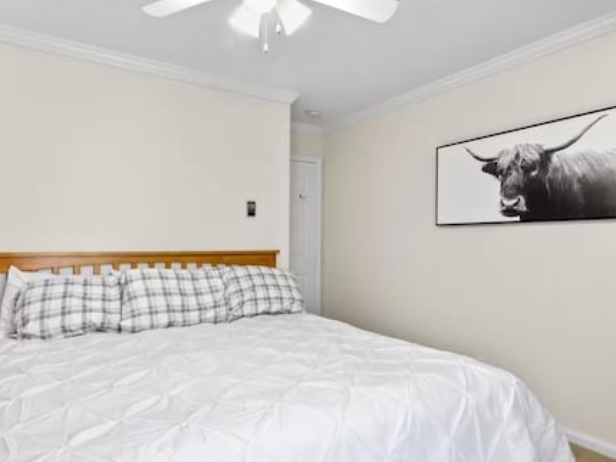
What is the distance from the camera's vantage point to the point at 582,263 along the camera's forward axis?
263 centimetres

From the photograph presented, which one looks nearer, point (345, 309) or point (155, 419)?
point (155, 419)

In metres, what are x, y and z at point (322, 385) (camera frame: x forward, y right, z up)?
(1.57, 0.05, -0.55)

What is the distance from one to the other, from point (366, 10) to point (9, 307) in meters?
2.40

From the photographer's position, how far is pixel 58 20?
8.14ft

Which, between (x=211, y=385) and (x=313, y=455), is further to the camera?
(x=211, y=385)

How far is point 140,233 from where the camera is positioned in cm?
303

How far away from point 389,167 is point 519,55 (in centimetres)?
131

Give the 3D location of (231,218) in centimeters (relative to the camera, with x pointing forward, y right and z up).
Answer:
(345, -59, 9)

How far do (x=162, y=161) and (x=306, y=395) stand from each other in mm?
2212

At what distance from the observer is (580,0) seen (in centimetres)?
235

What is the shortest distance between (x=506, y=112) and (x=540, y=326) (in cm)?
140

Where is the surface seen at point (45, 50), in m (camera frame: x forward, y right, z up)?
(2.71, -1.60, 1.09)

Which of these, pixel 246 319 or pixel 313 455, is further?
pixel 246 319

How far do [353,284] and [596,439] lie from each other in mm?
2170

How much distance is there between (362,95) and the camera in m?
3.73

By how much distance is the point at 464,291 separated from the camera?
3293mm

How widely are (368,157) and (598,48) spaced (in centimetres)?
190

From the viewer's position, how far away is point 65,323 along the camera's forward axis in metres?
2.28

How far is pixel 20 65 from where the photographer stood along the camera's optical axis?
265 centimetres

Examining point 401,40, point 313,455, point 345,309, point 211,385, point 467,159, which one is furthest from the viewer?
point 345,309

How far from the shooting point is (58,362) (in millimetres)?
1829

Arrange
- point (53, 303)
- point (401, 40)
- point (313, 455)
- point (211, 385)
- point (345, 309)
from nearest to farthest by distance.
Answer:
point (313, 455), point (211, 385), point (53, 303), point (401, 40), point (345, 309)
